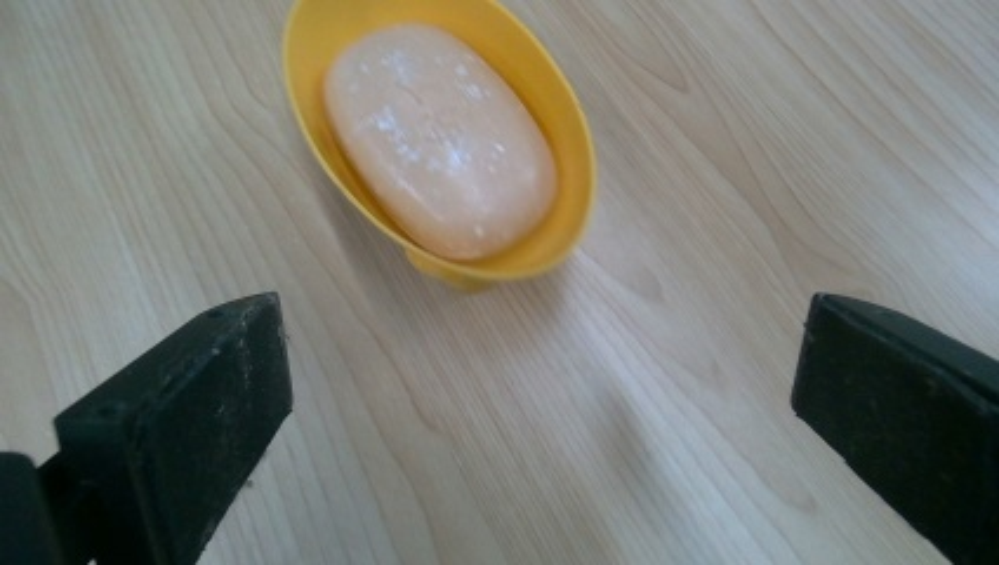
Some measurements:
the pale peach oval soap bar at (441,140) est. width	5.7 centimeters
the pale peach oval soap bar at (441,140) span	8.5 centimeters
measured depth of the yellow bowl at (500,48)	17.8 centimeters
lens-to-pale peach oval soap bar at (441,140) distance	16.0 centimeters
